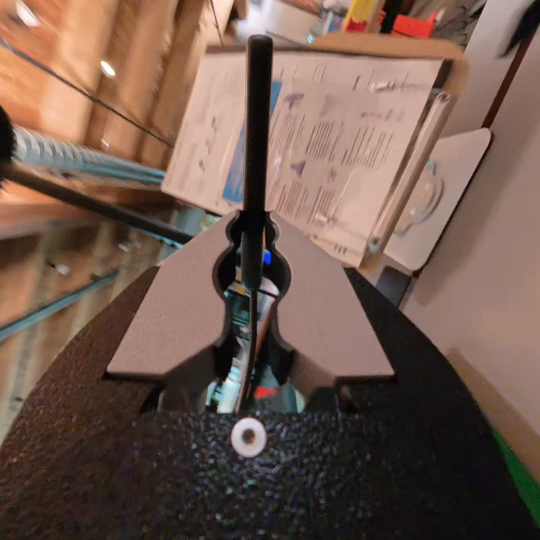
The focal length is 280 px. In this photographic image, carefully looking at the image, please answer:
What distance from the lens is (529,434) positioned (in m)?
0.258

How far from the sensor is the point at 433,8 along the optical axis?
9.182 ft

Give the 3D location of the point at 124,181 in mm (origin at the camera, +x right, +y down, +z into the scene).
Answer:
(-2141, -1301, 3897)

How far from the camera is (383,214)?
1.254 feet

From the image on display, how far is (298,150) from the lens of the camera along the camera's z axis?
43.8cm

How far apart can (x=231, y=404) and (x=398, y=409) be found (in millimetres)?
2324

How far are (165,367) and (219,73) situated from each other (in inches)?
23.55

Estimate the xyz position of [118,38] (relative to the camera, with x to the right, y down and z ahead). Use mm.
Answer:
(-1989, -3030, 3299)

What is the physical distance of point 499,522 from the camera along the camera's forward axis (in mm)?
50

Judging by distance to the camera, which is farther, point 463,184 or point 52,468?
point 463,184

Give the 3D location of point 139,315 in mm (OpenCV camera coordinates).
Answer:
(-36, 12, 77)

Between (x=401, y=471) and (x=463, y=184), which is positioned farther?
(x=463, y=184)

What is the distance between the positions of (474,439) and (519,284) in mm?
319

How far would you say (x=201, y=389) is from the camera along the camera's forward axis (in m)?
0.074

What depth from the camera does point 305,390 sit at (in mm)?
74

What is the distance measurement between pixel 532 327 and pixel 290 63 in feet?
1.510

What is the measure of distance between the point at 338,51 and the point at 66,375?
509 mm

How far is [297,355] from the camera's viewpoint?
0.235 ft

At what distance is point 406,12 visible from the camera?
363.5cm

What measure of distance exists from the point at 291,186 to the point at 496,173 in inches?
10.44
